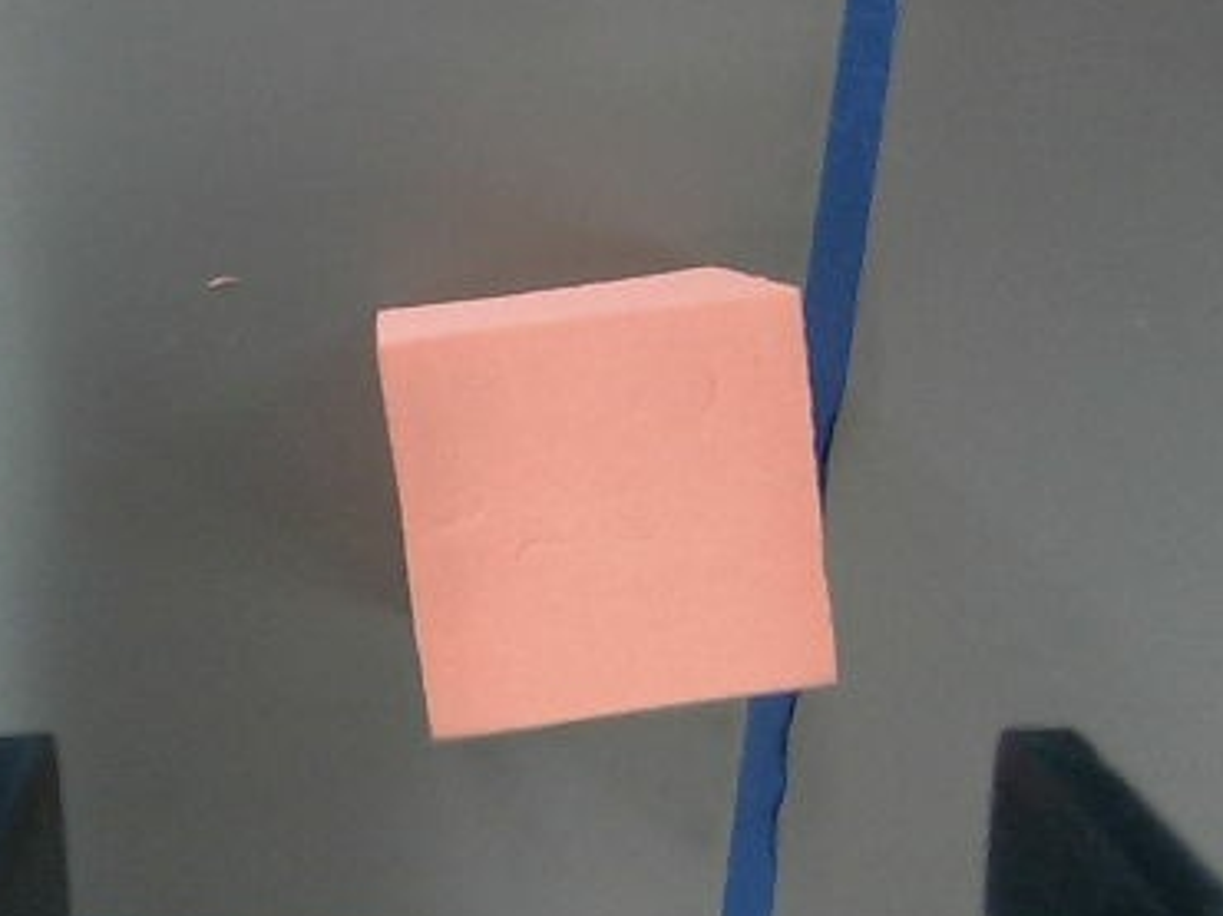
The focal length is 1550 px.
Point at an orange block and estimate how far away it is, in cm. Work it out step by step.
Pixel: (599, 441)
Edges: (405, 526), (814, 471)
Span in pixels = √((814 - 405)² + (526 - 471)²) = 413 px
True span ≈ 6.3 cm
Distance from the camera = focal length · true span / span in pixels = 1550 · 6.3 / 413 = 23.6 cm
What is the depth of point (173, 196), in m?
0.286
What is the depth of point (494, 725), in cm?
24.0
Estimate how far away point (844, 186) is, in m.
0.290
